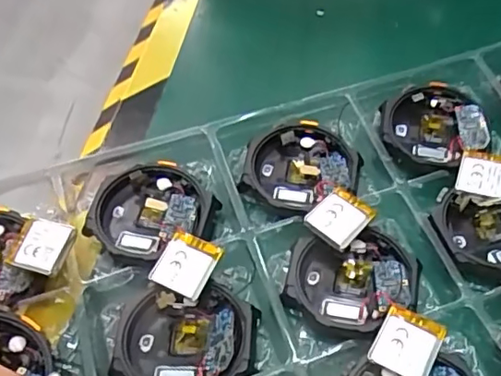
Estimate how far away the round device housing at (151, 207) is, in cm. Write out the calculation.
Edge pixels: (89, 207), (221, 206)
True size ≈ 5.7 cm
Size in the image = √((221 - 89)² + (207 - 206)²) = 132 px
Focal length ≈ 550 px
Depth = focal length × true size / size in the image = 550 × 5.7 / 132 = 23.8 cm
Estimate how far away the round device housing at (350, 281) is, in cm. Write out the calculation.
Edge pixels: (285, 281), (419, 281)
True size ≈ 5.3 cm
Size in the image = 419 - 285 = 134 px
Depth = focal length × true size / size in the image = 550 × 5.3 / 134 = 21.8 cm
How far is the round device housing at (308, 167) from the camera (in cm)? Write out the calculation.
Edge pixels: (243, 167), (360, 167)
True size ≈ 5.4 cm
Size in the image = 360 - 243 = 117 px
Depth = focal length × true size / size in the image = 550 × 5.4 / 117 = 25.4 cm
